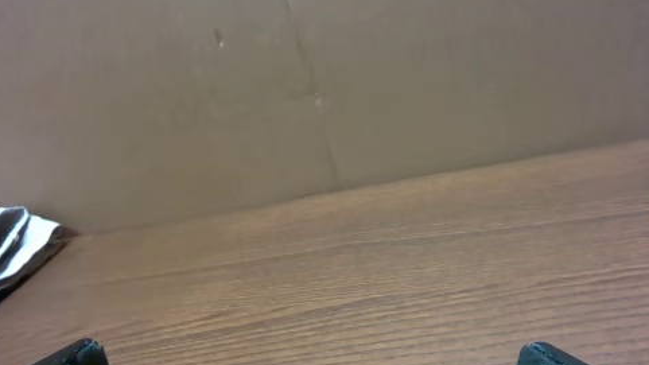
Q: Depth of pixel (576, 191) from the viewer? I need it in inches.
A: around 19.4 in
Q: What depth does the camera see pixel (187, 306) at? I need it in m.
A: around 0.472 m
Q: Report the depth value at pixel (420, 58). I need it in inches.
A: around 22.5 in
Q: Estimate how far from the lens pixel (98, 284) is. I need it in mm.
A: around 573 mm
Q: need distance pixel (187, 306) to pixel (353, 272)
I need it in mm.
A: around 187 mm
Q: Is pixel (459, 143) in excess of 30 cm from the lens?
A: yes
